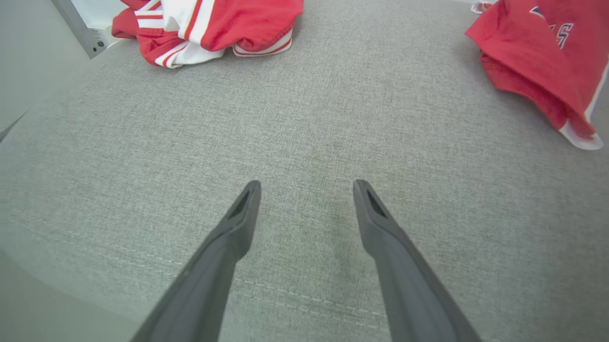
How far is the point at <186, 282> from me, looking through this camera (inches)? 2.4 in
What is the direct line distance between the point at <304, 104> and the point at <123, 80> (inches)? 6.3 in
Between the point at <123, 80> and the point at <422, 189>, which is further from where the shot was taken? The point at <123, 80>
